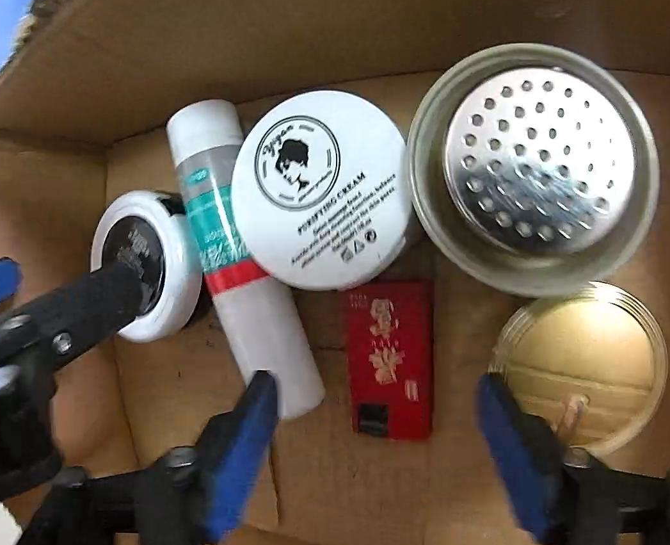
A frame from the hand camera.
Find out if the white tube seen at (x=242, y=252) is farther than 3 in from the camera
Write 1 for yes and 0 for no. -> 1
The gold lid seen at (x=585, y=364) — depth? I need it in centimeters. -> approximately 10 cm
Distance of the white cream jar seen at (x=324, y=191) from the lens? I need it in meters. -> approximately 0.12 m
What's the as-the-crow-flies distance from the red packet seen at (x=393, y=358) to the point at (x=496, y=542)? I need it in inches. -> approximately 4 in
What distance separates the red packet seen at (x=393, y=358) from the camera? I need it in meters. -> approximately 0.15 m
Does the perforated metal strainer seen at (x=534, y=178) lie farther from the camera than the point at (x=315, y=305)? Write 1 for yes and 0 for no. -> 0
